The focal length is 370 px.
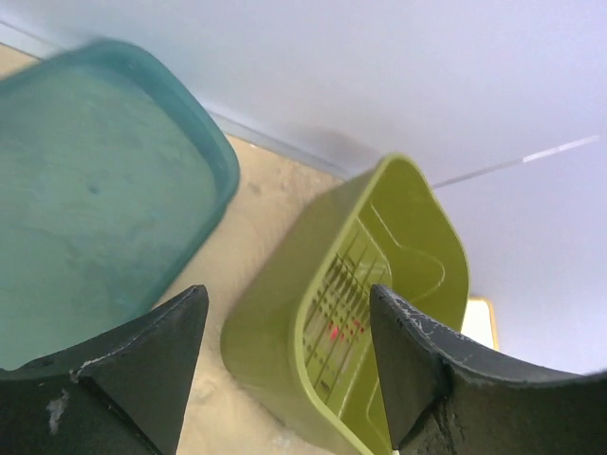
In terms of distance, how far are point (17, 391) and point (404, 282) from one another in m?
0.673

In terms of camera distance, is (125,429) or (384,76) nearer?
(125,429)

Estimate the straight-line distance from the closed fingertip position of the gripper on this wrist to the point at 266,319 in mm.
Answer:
245

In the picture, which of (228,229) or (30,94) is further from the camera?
(228,229)

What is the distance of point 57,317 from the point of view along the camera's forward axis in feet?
1.132

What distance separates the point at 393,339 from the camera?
0.110 metres

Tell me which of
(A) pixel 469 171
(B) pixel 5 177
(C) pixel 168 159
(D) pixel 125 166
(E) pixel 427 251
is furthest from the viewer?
(A) pixel 469 171

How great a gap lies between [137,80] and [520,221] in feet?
2.250

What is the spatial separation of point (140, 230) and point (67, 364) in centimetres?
37.4

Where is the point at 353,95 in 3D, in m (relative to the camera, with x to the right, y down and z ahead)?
(0.063, -0.189, 0.514)

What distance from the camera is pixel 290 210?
1.935ft

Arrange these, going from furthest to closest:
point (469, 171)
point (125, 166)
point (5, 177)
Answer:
point (469, 171) > point (125, 166) > point (5, 177)

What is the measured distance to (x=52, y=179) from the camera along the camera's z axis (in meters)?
0.365

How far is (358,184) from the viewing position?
49.3cm

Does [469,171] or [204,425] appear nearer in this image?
[204,425]

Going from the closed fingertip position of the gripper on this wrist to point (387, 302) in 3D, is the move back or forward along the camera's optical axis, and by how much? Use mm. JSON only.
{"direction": "back", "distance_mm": 28}

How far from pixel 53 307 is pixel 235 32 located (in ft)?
1.106

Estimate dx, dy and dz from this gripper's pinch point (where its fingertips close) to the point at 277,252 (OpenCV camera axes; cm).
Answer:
(-3.6, 0.7, 38.4)

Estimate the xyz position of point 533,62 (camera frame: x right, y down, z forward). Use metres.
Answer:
(0.283, -0.212, 0.458)

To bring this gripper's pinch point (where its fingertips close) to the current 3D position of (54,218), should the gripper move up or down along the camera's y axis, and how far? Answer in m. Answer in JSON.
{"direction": "up", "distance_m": 0.037}

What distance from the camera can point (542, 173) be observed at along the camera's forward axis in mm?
689

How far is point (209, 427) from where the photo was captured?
16.80 inches

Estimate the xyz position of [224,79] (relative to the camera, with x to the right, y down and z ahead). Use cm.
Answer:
(-10.9, -19.7, 47.6)

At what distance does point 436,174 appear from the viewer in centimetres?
78.5

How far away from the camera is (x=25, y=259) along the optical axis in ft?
1.105

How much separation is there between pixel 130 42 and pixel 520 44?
44.9 centimetres

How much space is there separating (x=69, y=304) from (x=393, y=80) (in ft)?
1.498
